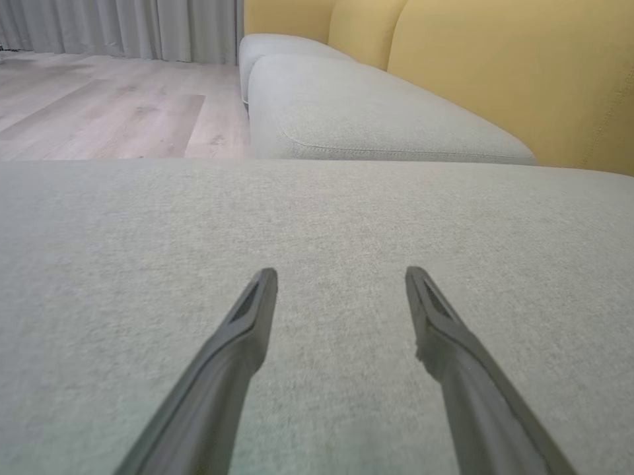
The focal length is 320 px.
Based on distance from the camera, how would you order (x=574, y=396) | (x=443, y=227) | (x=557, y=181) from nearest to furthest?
(x=574, y=396)
(x=443, y=227)
(x=557, y=181)

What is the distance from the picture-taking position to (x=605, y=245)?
24.2 cm

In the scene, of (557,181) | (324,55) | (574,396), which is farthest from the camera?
(324,55)

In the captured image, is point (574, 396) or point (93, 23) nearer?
point (574, 396)

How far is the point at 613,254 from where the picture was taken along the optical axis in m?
0.231

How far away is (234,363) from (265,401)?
0.063m

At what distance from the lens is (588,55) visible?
23.27 inches

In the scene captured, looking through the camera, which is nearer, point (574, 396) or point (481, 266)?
point (574, 396)

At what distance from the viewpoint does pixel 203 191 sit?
26.4 cm

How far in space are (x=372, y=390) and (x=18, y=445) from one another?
0.128 m

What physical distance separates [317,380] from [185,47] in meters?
3.679

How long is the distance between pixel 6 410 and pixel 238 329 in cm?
10.9

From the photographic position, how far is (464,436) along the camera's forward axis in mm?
62

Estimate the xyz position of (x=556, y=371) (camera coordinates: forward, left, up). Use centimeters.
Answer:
(14.5, -11.7, -6.5)

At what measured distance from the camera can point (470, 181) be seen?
33.7cm

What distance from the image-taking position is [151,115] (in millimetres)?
1666

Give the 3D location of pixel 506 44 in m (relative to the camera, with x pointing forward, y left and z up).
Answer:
(0.795, -0.483, 0.495)

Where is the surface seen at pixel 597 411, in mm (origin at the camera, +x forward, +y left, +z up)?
(130, -127, -79)

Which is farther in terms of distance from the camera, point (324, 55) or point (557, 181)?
point (324, 55)

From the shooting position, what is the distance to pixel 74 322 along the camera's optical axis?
0.488ft

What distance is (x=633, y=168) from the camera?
2.040 feet

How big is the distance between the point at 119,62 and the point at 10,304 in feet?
11.184

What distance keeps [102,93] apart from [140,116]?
538 mm
